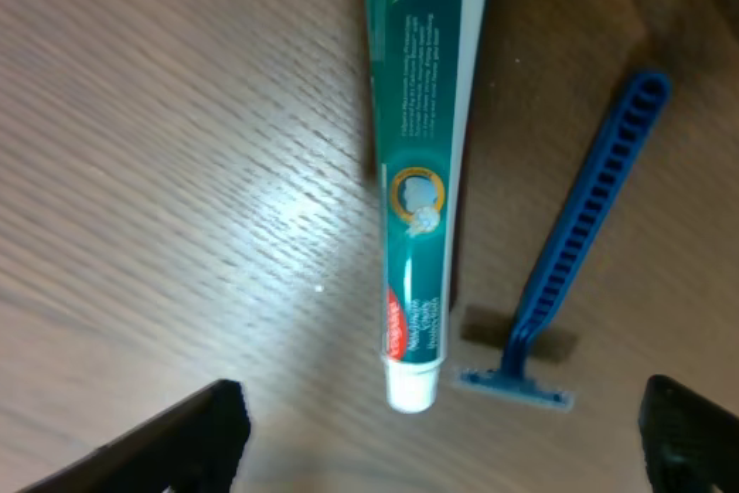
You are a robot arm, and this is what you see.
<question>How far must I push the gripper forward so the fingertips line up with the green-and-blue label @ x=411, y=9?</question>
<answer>It's 45 millimeters.</answer>
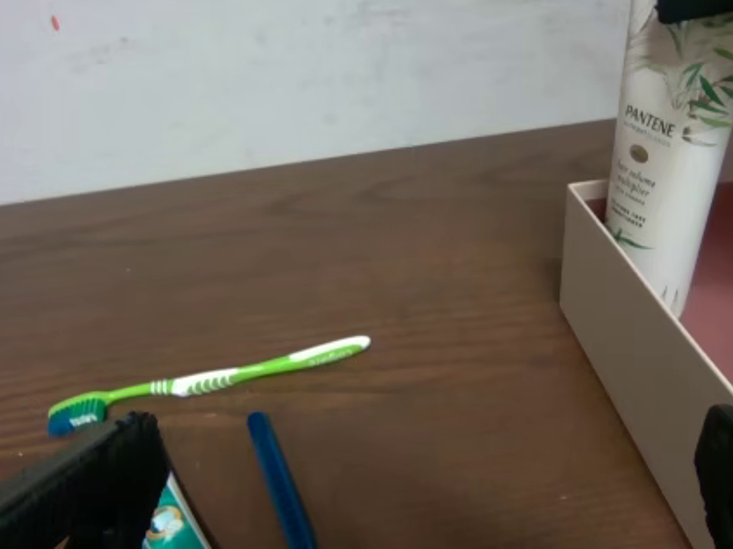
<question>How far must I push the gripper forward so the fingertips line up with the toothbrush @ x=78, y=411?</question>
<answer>It's 168 millimeters.</answer>
